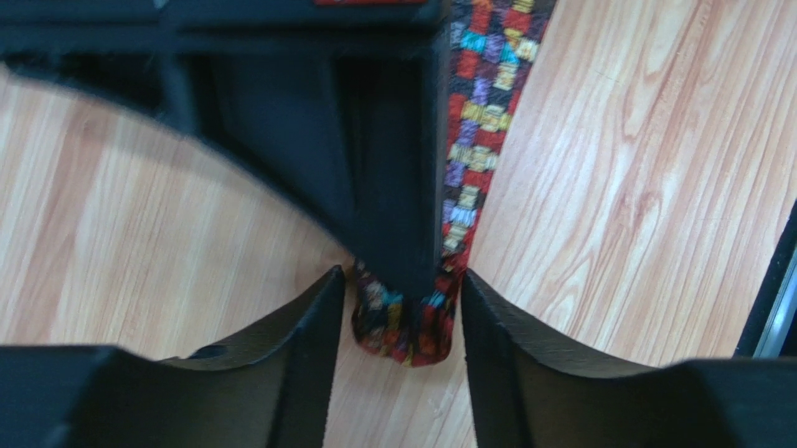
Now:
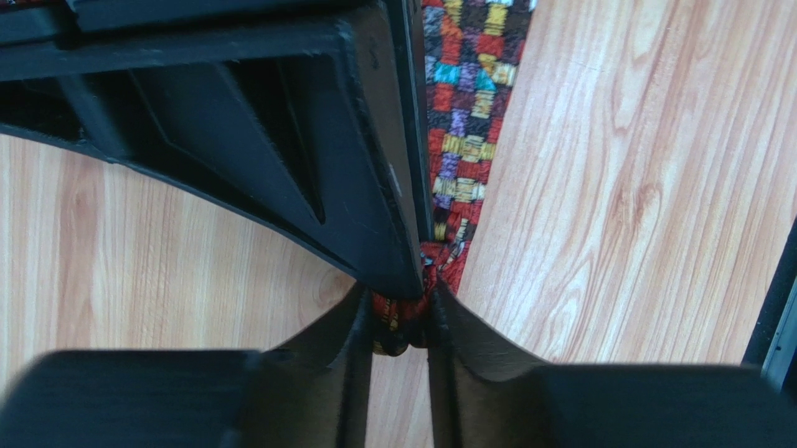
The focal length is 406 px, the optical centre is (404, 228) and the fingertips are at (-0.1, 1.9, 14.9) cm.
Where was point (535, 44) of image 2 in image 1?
[560, 47]
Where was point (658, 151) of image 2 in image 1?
[661, 162]
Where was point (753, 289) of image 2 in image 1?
[738, 306]
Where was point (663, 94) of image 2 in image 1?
[669, 111]
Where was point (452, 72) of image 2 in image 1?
[478, 41]
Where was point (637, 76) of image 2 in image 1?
[648, 91]
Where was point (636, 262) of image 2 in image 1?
[632, 267]
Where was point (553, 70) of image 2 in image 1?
[574, 73]
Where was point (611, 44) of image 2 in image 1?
[627, 58]
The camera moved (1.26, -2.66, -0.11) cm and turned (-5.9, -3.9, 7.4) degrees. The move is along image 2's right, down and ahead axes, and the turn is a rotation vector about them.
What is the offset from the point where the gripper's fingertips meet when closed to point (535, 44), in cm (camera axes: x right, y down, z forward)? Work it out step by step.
Same point in image 1: (560, 47)
Lens distortion: small
Corrected for the turn = (560, 47) rotated by (5.9, 3.9, -7.4) degrees = (573, -34)
Parallax in y = -34 - 44 = -78 px
Pixels from centre = -34 - 228 = -262 px
Depth = (focal length · move down - pixels from centre · move ahead) / parallax = (406 · (-2.66) - (-262) · (-0.11)) / (-78) = (-1079.96 - 28.82) / (-78) = -1108.78 / (-78) = 14.2 cm
Right of the camera = (x - centre x) · depth / focal length = (535 - 404) · 14.2 / 406 = 4.6 cm
Down from the camera = (y - centre y) · depth / focal length = (44 - 228) · 14.2 / 406 = -6.4 cm
From the fingertips = (right, down, depth) - fingertips = (4.6, -6.4, 14.2) - (-0.1, 1.9, 14.9) = (4.7, -8.3, -0.7) cm
If I closed now, would that point be between the fingertips? no
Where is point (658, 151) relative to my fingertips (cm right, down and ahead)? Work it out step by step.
Same point in image 1: (661, 162)
Lens distortion: small
Corrected for the turn = (661, 162) rotated by (5.9, 3.9, -7.4) degrees = (695, 77)
Parallax in y = 77 - 151 = -74 px
Pixels from centre = 77 - 228 = -151 px
Depth = (focal length · move down - pixels from centre · move ahead) / parallax = (406 · (-2.66) - (-151) · (-0.11)) / (-74) = (-1079.96 - 16.61) / (-74) = -1096.57 / (-74) = 14.8 cm
Right of the camera ≈ 9.4 cm
Down from the camera ≈ -2.9 cm
From the fingertips = (right, down, depth) - fingertips = (9.4, -2.9, 14.8) - (-0.1, 1.9, 14.9) = (9.5, -4.8, -0.1) cm
If I closed now, would that point be between the fingertips? no
